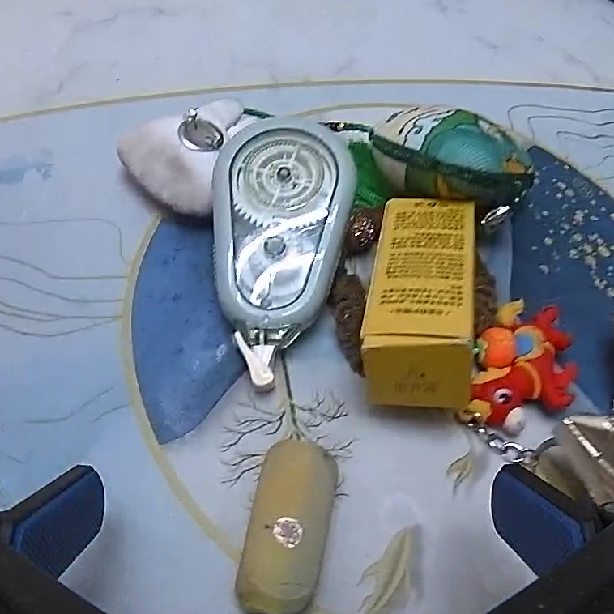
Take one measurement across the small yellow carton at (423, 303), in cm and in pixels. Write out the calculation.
Actual size ≈ 3.1 cm
Opposite edges: (366, 303), (473, 304)
Apparent size = sqrt((473 - 366)^2 + (304 - 303)^2) = 107 px
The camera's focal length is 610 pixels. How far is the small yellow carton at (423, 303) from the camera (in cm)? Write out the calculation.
Depth = focal length * actual size / apparent size = 610 * 3.1 / 107 = 17.7 cm
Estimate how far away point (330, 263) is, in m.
0.20
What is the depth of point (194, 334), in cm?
20.7
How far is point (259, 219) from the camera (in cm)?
20.4
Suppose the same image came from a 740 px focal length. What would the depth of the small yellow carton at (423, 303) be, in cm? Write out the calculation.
Depth = focal length * actual size / apparent size = 740 * 3.1 / 107 = 21.4 cm
